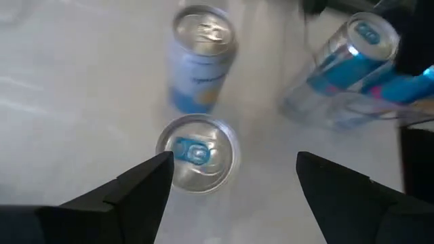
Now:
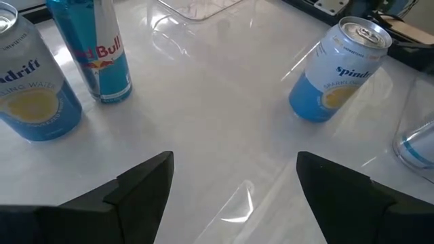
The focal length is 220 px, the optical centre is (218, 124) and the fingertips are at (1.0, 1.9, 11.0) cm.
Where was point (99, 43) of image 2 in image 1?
out of view
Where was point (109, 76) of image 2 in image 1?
out of view
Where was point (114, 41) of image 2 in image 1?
out of view
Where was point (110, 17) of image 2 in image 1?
out of view
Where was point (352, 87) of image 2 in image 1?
[216, 86]
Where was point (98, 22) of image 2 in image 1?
out of view
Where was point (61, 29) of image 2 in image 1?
out of view
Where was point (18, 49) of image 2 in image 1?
out of view
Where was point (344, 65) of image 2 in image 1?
[197, 76]
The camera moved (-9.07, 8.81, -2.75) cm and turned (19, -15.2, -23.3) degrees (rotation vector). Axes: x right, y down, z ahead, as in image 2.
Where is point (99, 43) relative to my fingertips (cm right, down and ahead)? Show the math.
Match in image 1: out of view, so can't triangulate
Depth ≈ 20.8 cm
Right of the camera ≈ -11.4 cm
Down from the camera ≈ -7.7 cm
Offset = (right, down, depth) - fingertips = (-11.4, -7.7, 20.8) - (1.0, 1.9, 11.0) = (-12.4, -9.6, 9.8) cm
If I closed now, would that point be between the fingertips? no
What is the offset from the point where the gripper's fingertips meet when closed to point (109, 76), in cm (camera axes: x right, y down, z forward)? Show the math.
Match in image 1: out of view, so can't triangulate
Depth ≈ 24.1 cm
Right of the camera = (x - centre x) · depth / focal length = (109 - 218) · 24.1 / 220 = -11.9 cm
Down from the camera = (y - centre y) · depth / focal length = (76 - 124) · 24.1 / 220 = -5.3 cm
Offset = (right, down, depth) - fingertips = (-11.9, -5.3, 24.1) - (1.0, 1.9, 11.0) = (-12.9, -7.2, 13.1) cm
If I closed now, would that point be between the fingertips? no
